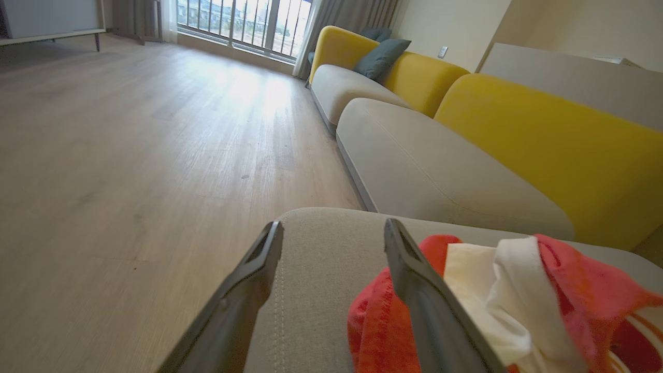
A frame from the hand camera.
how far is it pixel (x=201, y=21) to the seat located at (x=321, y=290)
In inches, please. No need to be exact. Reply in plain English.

Taking depth into account, pixel (x=201, y=21) and the seat located at (x=321, y=290) are 151 in apart.

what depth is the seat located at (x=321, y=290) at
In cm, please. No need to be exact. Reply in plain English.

The range from the camera to the seat located at (x=321, y=290) is 28 cm.

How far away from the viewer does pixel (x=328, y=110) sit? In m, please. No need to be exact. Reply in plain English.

Pixel (x=328, y=110) has a depth from the camera of 1.75 m.

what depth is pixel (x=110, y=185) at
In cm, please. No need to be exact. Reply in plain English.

Measured from the camera, pixel (x=110, y=185) is 82 cm away.

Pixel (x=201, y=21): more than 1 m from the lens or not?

yep

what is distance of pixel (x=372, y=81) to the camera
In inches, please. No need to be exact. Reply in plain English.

Pixel (x=372, y=81) is at a depth of 81 in.

